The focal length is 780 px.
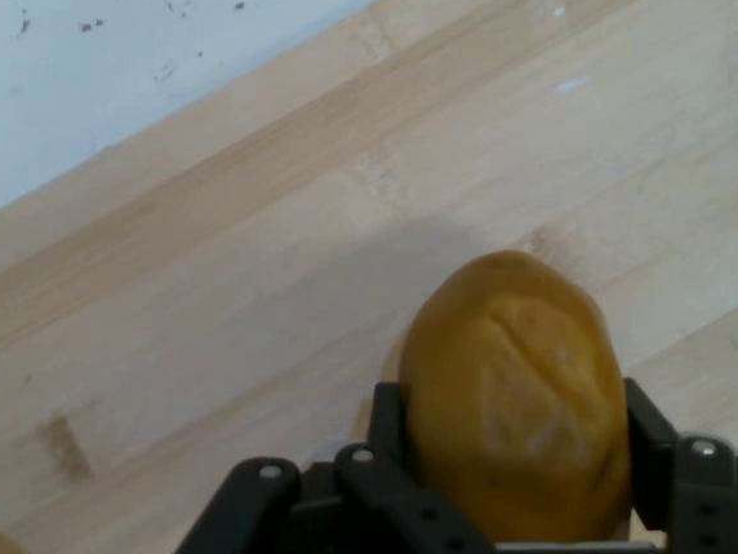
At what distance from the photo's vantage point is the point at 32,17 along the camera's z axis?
289mm

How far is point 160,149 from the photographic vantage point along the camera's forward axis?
0.261m

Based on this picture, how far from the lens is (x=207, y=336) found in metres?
0.242

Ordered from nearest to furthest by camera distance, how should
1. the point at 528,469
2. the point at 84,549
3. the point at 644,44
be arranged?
the point at 528,469, the point at 84,549, the point at 644,44

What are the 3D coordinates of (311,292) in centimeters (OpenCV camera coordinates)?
(-1.8, 0.5, 24.4)

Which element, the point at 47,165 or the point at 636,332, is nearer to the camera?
the point at 636,332

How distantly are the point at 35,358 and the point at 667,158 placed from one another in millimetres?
207

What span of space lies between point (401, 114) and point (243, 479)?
0.158m

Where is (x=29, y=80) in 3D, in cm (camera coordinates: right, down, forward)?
(-12.2, -7.1, 28.2)

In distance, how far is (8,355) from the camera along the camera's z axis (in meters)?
0.245

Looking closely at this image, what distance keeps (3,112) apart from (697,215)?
0.777 ft

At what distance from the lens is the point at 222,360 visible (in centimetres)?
24.0

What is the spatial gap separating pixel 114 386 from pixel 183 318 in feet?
0.097

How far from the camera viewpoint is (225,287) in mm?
246

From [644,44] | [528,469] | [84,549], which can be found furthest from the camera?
[644,44]

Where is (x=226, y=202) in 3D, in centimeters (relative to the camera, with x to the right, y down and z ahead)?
(-4.6, -2.4, 25.4)

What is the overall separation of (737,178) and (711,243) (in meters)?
0.023

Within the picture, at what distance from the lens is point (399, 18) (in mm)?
267

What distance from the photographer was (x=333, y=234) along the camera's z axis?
0.248 metres

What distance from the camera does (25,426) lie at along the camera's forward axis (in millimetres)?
239

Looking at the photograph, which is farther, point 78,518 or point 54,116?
point 54,116

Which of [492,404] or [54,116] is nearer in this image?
[492,404]

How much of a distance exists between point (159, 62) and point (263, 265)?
0.090 m
